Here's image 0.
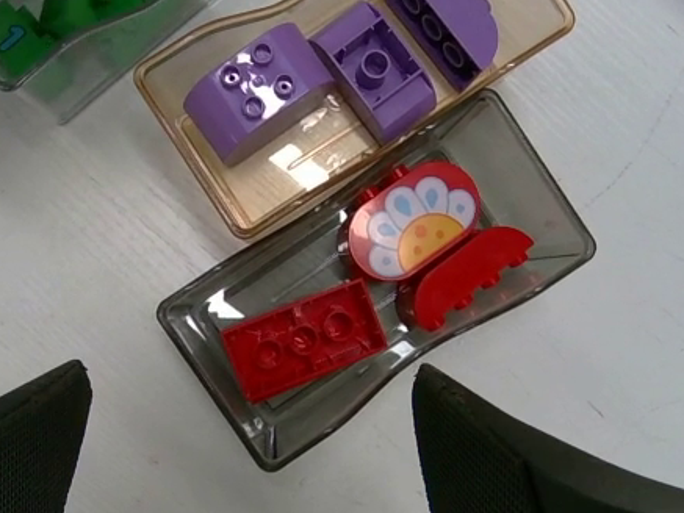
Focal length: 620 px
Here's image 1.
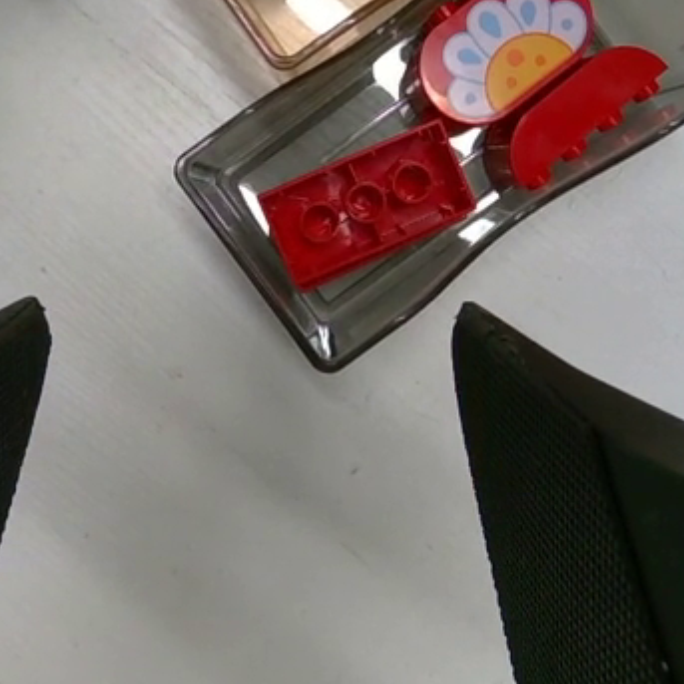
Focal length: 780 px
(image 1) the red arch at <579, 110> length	5.9cm
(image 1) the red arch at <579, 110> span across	2.2cm
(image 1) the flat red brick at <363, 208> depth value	25.6cm
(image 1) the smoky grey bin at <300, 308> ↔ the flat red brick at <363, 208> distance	4.0cm
